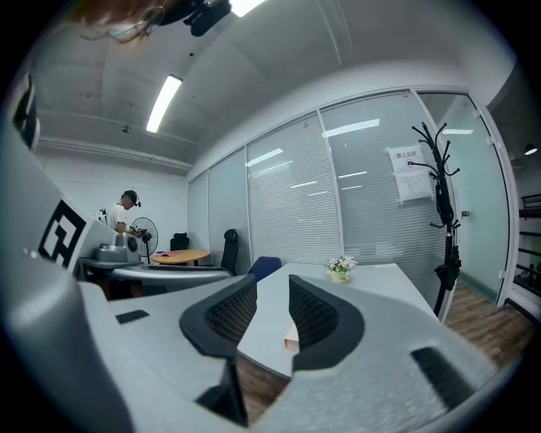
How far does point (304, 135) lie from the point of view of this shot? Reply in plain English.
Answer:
Point (304, 135) lies at roughly 1.23 m from the camera.
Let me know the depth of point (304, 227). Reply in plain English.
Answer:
From the viewpoint of this photo, point (304, 227) is 1.21 m away.
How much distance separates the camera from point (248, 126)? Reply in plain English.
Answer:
Point (248, 126) sits 1.73 m from the camera.
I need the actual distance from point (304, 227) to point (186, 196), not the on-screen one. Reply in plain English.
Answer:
Taking depth into account, point (304, 227) and point (186, 196) are 3.14 m apart.
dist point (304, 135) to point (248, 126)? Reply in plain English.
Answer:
Taking depth into account, point (304, 135) and point (248, 126) are 1.00 m apart.
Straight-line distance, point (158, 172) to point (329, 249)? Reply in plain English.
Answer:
As the crow flies, point (158, 172) to point (329, 249) is 3.95 m.
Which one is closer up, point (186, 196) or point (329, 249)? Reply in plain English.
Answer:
Looking at point (186, 196) and point (329, 249), what sits nearer the lens is point (329, 249).
